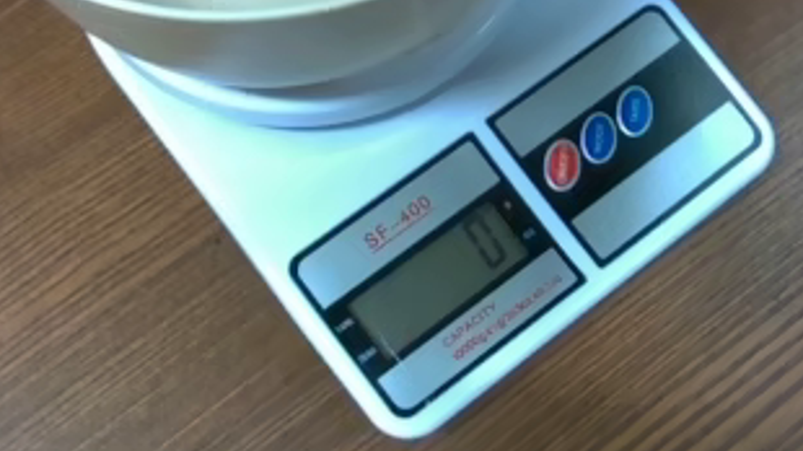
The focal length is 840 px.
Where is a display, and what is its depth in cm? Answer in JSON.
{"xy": [477, 250], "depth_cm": 24.4}
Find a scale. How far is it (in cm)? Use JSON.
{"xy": [449, 193], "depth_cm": 24.6}
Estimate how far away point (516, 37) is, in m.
0.26
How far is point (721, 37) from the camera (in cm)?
28.4
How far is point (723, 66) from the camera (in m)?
0.26
